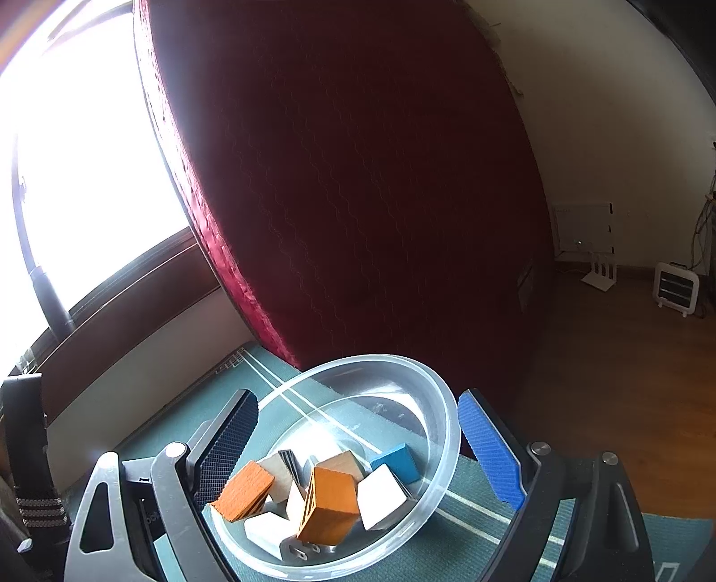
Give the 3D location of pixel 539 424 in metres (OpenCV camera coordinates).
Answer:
(0.630, 0.383, 0.765)

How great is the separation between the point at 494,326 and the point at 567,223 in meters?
1.177

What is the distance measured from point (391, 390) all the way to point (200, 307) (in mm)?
475

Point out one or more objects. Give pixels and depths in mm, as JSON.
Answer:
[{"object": "bowl", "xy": [448, 430], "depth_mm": 162}, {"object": "orange cube", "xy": [331, 506], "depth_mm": 139}, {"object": "wedge", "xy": [244, 490], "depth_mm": 181}]

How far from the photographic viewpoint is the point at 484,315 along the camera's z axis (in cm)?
70.2

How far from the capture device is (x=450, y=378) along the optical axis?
0.616 metres

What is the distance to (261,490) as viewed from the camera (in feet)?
0.603

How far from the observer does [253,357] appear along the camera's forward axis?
0.511 m

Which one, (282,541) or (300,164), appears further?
(300,164)

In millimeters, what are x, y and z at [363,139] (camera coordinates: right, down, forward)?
(6, -310, 416)

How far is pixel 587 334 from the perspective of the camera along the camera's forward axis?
37.76 inches

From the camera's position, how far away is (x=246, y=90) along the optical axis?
0.943ft

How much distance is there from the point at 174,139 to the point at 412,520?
1.683ft

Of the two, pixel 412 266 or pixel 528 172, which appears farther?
pixel 528 172

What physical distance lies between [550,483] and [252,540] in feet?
0.646

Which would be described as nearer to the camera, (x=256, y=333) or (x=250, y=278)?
(x=250, y=278)

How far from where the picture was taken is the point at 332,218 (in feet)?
1.299

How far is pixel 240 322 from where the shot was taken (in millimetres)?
598
